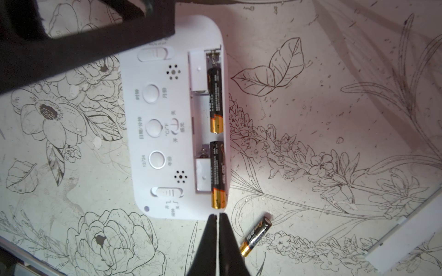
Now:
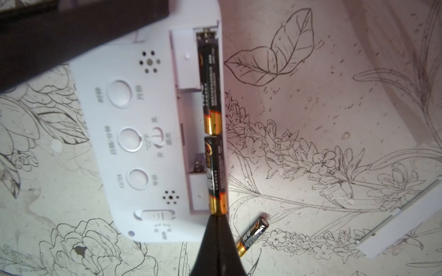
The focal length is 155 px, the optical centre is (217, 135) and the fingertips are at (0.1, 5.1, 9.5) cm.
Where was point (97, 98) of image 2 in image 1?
[135, 97]
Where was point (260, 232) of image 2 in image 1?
[264, 233]
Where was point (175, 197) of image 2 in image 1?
[184, 176]
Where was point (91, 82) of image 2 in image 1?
[133, 85]
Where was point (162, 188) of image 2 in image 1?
[174, 168]
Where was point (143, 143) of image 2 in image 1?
[164, 130]
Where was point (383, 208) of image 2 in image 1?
[387, 215]
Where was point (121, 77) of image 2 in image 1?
[153, 82]
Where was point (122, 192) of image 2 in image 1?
[144, 171]
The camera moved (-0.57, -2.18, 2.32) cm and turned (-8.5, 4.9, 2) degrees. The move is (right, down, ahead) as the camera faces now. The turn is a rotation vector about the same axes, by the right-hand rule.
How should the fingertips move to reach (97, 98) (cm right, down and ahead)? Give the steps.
Match in image 1: (135, 97)
Lens distortion: small
Corrected for the turn = (135, 97) rotated by (8.5, -4.9, -2) degrees = (111, 72)
Shift in y = 72 - 98 = -26 px
Pixels from centre = 72 - 135 = -63 px
Depth = (focal length * move down - pixels from centre * move ahead) / shift = (155 * (-2.18) - (-63) * 2.32) / (-26) = (-337.9 - (-146.16)) / (-26) = -191.74 / (-26) = 7.4 cm
Right of the camera: about -5.7 cm
Down from the camera: about -1.6 cm
Offset = (right, down, depth) - fingertips = (-5.7, -1.6, 7.4) - (0.1, 5.1, 9.5) = (-5.8, -6.7, -2.1) cm
Would the fingertips close on that exact spot? no
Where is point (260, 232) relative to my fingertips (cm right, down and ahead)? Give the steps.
Match in image 1: (264, 233)
Lens distortion: small
Corrected for the turn = (264, 233) rotated by (8.5, -4.9, -2) degrees = (250, 200)
Shift in y = 200 - 232 = -32 px
Pixels from centre = 200 - 135 = 65 px
Depth = (focal length * move down - pixels from centre * move ahead) / shift = (155 * (-2.18) - 65 * 2.32) / (-32) = (-337.9 - 150.8) / (-32) = -488.7 / (-32) = 15.3 cm
Right of the camera: about 4.3 cm
Down from the camera: about 9.0 cm
Offset = (right, down, depth) - fingertips = (4.3, 9.0, 15.3) - (0.1, 5.1, 9.5) = (4.2, 3.9, 5.8) cm
Would the fingertips close on that exact spot? no
